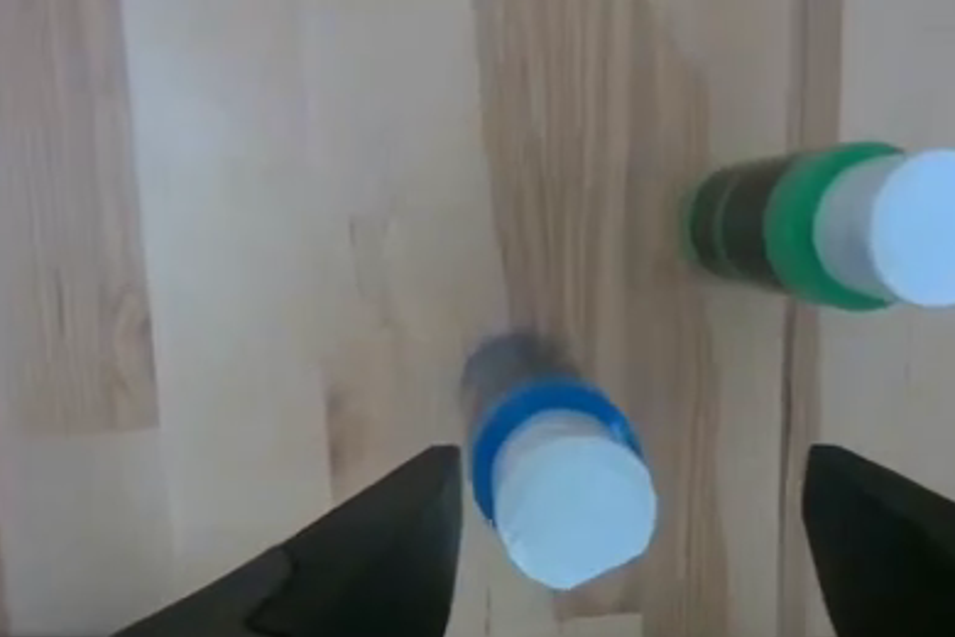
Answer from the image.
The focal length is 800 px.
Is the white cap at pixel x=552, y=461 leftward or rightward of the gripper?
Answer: For the white cap at pixel x=552, y=461, it's left.
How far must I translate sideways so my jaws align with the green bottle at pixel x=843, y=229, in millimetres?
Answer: Probably 39 millimetres right.
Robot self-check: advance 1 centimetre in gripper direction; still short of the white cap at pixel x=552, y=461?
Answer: Yes.
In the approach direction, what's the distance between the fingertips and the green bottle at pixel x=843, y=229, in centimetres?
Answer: Roughly 5 centimetres ahead of the tips.
